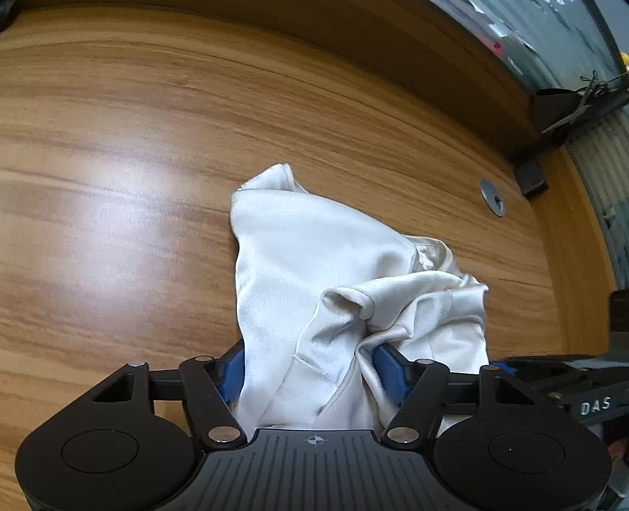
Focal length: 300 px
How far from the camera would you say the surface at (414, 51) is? 31.3 cm.
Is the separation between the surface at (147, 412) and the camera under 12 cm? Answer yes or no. Yes.
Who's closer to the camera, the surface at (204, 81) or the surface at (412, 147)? The surface at (204, 81).
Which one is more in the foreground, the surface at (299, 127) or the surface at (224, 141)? Looks like the surface at (224, 141).
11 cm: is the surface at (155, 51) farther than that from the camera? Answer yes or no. Yes.
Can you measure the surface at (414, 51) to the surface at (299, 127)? I get 21.7 cm.
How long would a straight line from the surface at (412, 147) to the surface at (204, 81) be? roughly 22.6 cm
